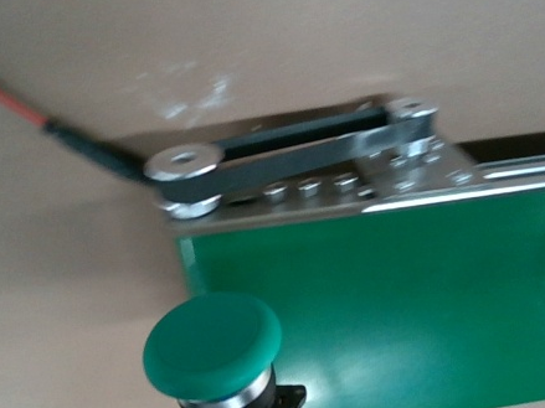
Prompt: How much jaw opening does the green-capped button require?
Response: 3.7 centimeters

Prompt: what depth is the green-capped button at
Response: 13.2 centimeters

